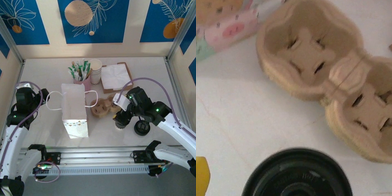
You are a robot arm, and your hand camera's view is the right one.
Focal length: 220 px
* **side shift to align with the takeout coffee located at (296,193):** 15 mm left.
* **tool tip to the takeout coffee located at (296,193) along axis:** 42 mm.
* **Image vertical correction to aim the jaws at the takeout coffee located at (296,193):** Down.
